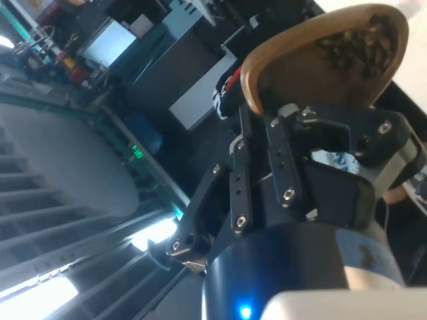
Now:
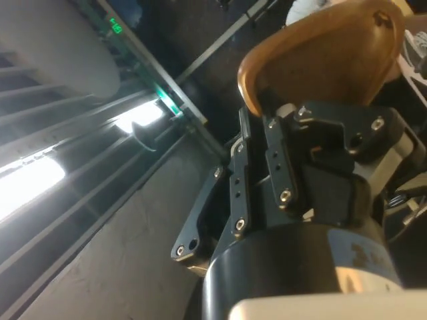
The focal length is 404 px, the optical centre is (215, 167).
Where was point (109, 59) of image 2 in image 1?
[129, 181]
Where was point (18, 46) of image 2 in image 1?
[47, 170]
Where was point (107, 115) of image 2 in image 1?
[124, 232]
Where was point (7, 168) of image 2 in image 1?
[22, 286]
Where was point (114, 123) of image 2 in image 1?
[130, 241]
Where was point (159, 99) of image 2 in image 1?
[175, 217]
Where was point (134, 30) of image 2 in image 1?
[154, 155]
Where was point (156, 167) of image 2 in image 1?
[170, 286]
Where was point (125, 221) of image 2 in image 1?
out of view
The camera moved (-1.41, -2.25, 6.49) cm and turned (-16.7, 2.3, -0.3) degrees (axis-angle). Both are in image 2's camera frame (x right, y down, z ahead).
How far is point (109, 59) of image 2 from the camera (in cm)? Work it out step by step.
Match in image 1: (129, 181)
Lens distortion: small
With the camera's turn undone = (129, 181) rotated by (16.7, -2.3, 0.3) degrees = (109, 60)
Disparity in y = 60 - 59 = 1 px, too small to triangulate
Depth by eye ≈ 403.7 cm
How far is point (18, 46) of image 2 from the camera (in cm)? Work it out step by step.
Match in image 1: (47, 170)
Lens distortion: small
With the camera's turn undone = (47, 170) rotated by (16.7, -2.3, 0.3) degrees = (20, 47)
Disparity in x = 20 - 18 = 2 px, too small to triangulate
Depth by eye ≈ 303.7 cm
